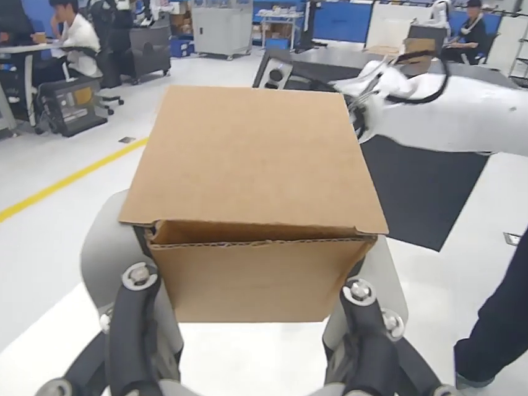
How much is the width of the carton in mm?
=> ~87 mm
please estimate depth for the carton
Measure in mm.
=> ~105 mm
